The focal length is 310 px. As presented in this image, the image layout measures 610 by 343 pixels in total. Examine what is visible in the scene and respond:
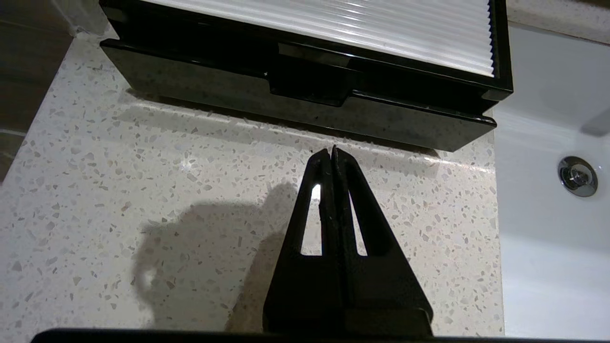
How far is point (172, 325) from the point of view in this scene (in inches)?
6.60

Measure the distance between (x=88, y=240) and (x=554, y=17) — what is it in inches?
16.67

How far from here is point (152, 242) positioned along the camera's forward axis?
0.180m

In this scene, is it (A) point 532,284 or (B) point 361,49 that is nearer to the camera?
(B) point 361,49

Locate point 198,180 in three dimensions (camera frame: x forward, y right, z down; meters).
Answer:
(0.194, -0.067, 0.002)

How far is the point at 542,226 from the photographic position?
37.3cm

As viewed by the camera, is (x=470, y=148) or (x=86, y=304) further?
(x=470, y=148)

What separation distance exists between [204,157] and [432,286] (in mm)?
167

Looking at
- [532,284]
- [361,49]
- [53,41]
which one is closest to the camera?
[361,49]

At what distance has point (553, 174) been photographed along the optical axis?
39.8cm

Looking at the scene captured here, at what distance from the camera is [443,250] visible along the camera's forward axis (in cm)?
20.4

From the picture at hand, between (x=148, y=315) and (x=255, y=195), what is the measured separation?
3.48 inches

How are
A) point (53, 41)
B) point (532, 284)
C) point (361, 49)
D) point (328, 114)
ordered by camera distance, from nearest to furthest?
point (361, 49) < point (328, 114) < point (53, 41) < point (532, 284)

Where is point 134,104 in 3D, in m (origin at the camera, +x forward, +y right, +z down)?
(0.204, -0.112, -0.048)

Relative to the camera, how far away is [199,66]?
159 millimetres

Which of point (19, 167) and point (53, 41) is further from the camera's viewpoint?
point (53, 41)

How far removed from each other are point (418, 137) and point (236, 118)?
0.397ft

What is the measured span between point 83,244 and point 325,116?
15.8cm

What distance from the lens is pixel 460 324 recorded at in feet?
0.622

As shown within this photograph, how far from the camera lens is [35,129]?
0.190m

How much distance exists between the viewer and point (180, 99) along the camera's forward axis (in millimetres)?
209

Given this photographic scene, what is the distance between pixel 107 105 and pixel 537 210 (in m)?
0.461

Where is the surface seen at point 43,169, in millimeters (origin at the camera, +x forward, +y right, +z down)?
(184, -156, -5)
